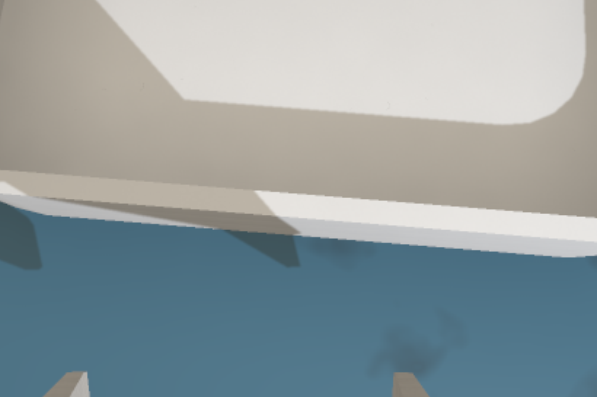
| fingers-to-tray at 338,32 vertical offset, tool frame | up: 7.3 centimetres |
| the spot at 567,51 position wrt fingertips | right: 9.8 centimetres, up: 6.7 centimetres and forward: 7.6 centimetres |
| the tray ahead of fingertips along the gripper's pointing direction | 7.8 centimetres |
